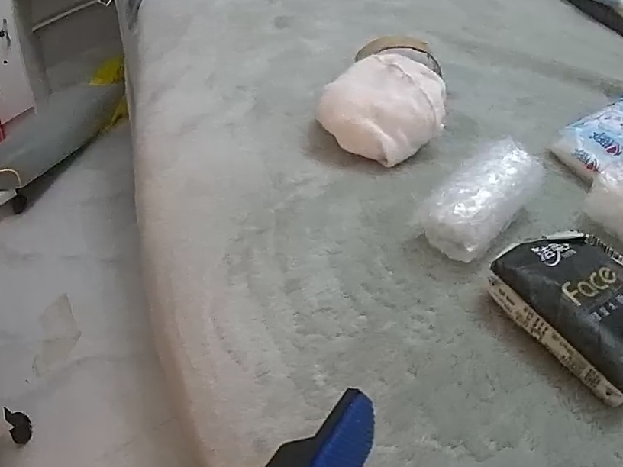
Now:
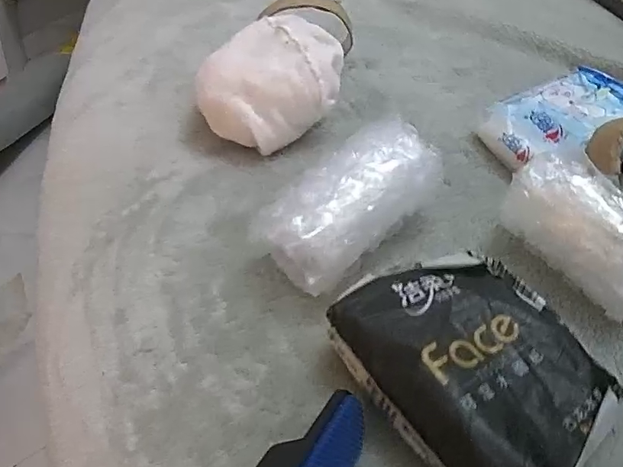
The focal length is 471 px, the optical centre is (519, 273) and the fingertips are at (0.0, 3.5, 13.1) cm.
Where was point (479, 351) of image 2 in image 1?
[595, 288]
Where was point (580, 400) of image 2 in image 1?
out of view
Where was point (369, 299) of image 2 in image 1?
[518, 257]
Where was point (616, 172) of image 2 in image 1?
out of view
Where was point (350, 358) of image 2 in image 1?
[510, 296]
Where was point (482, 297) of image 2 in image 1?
[590, 256]
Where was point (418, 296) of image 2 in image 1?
[551, 254]
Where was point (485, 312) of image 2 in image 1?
[594, 264]
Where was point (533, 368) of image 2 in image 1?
out of view
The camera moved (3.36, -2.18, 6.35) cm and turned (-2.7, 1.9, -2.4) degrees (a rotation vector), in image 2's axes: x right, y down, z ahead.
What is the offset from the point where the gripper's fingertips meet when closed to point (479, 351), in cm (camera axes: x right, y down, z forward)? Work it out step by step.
Same point in image 1: (595, 288)
Lens distortion: small
Corrected for the turn = (595, 288) rotated by (2.7, -1.9, 2.4) degrees = (579, 269)
Parallax in x = 579 - 479 = 100 px
Pixels from centre = 579 - 519 = 60 px
Depth = (focal length * move right - pixels from centre * move ahead) / parallax = (471 * 3.36 - 60 * 6.35) / 100 = (1582.56 - 381) / 100 = 1201.56 / 100 = 12.0 cm
Right of the camera = (x - centre x) * depth / focal length = (479 - 519) * 12.0 / 471 = -1.0 cm
Down from the camera = (y - centre y) * depth / focal length = (351 - 273) * 12.0 / 471 = 2.0 cm
Offset = (right, down, depth) - fingertips = (-1.0, 2.0, 12.0) - (0.0, 3.5, 13.1) = (-1.0, -1.5, -1.1) cm
Would the fingertips close on that exact spot? maybe
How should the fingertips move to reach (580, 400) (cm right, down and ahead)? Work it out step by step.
Same point in image 1: out of view, so can't triangulate
Depth by eye ~ 12.0 cm
Right of the camera = (x - centre x) * depth / focal length = (580 - 519) * 12.0 / 471 = 1.6 cm
Down from the camera = (y - centre y) * depth / focal length = (400 - 273) * 12.0 / 471 = 3.2 cm
Offset = (right, down, depth) - fingertips = (1.6, 3.2, 12.0) - (0.0, 3.5, 13.1) = (1.6, -0.3, -1.1) cm
Would the fingertips close on that exact spot? yes
